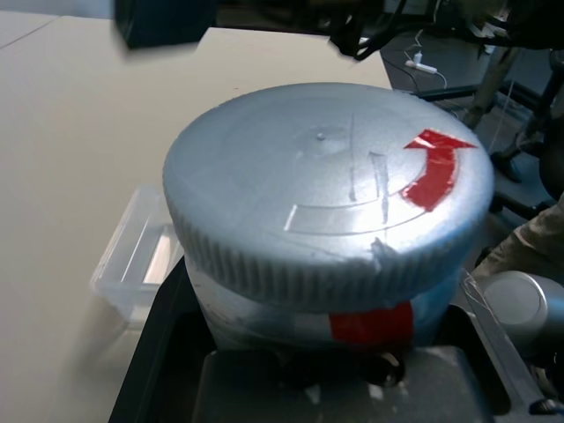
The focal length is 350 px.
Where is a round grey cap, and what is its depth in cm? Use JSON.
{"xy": [320, 197], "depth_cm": 6.2}
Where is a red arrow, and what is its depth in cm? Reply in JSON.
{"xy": [426, 191], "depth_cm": 6.1}
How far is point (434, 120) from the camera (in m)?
0.077
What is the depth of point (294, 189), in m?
0.063
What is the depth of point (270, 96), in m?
0.086
